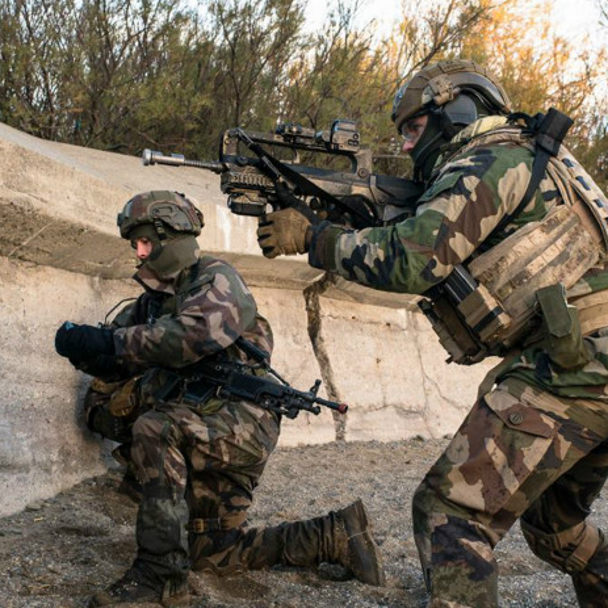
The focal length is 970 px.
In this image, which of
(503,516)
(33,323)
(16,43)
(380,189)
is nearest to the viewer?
(503,516)

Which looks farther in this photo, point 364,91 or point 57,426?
point 364,91

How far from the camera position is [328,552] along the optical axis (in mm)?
3824

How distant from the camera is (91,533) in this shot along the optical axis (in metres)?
4.14

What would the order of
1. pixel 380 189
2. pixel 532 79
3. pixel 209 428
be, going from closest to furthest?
1. pixel 380 189
2. pixel 209 428
3. pixel 532 79

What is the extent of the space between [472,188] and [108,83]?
4.83 metres

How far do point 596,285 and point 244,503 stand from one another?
1940mm

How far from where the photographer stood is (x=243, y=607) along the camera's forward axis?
3.43 meters

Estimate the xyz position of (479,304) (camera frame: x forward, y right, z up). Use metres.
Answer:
(2.55, 0.46, 0.00)

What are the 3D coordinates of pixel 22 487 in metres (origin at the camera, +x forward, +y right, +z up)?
(4.28, -1.26, -0.82)

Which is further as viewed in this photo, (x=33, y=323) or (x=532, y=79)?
(x=532, y=79)

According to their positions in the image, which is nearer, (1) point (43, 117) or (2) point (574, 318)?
(2) point (574, 318)

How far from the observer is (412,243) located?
249 centimetres

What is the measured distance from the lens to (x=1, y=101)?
6.55 m

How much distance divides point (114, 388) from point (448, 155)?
2.38 metres

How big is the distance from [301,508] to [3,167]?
88.2 inches

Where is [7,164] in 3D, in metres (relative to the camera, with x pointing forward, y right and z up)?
(4.07, -1.24, 0.58)

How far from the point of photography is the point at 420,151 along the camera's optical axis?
2937 mm

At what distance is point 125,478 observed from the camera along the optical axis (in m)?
4.61

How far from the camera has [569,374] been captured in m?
2.46

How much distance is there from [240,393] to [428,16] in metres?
5.94

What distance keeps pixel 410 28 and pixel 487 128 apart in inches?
252

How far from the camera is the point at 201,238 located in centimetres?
542
